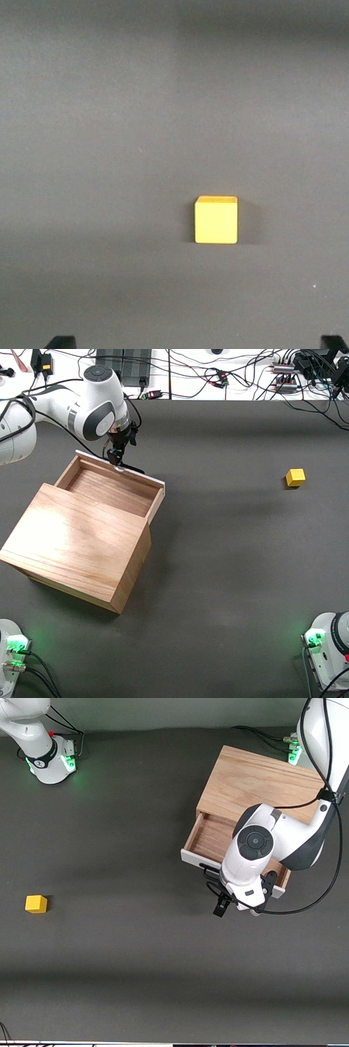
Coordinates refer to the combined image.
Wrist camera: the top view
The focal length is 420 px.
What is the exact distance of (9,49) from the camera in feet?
1.84

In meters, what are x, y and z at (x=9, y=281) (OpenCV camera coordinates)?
(-0.228, 0.148, 0.591)

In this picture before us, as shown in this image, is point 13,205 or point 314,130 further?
point 13,205

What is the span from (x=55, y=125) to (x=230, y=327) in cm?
35.7

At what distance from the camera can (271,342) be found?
1.809 ft

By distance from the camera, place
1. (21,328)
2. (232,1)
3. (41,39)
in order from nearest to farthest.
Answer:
(232,1), (41,39), (21,328)

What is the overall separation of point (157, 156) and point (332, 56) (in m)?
0.25

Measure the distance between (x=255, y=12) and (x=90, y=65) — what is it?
21.5cm

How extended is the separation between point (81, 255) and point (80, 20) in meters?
0.30

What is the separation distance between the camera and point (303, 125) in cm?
52.0

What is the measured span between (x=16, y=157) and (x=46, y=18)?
180 mm

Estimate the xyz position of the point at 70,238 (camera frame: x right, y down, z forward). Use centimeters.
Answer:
(-13.9, 8.8, 57.4)

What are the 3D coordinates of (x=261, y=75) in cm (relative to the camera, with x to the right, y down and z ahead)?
(11.0, -12.3, 52.1)

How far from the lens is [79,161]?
0.56 metres

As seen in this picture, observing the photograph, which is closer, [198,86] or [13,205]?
[198,86]

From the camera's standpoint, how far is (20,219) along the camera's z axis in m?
0.58

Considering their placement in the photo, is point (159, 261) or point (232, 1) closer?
point (232, 1)

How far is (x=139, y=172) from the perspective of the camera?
55.3cm

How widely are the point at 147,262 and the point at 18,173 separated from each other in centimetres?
20.7

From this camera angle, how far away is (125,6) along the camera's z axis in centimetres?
53.6

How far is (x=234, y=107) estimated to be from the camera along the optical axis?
52.9 centimetres

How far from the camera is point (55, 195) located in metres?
0.57

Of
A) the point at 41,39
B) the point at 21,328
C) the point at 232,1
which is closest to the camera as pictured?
the point at 232,1
